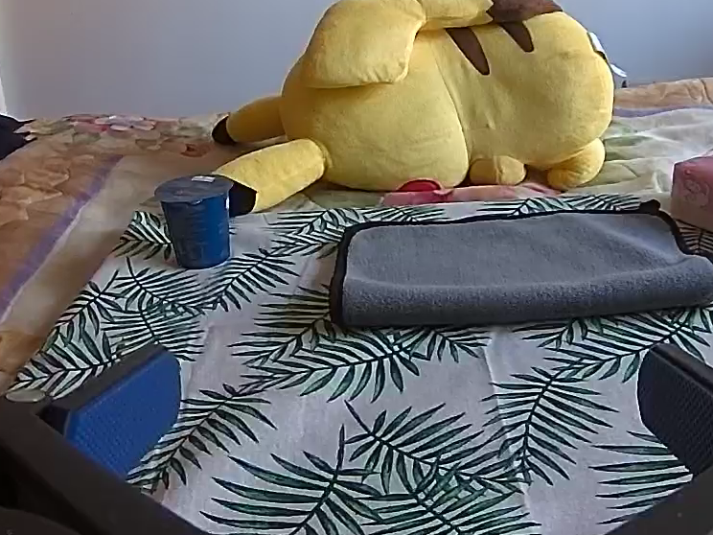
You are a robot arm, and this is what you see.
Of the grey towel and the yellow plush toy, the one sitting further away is the yellow plush toy.
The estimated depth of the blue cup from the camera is 57.6 cm.
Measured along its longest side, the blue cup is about 8.0 cm.
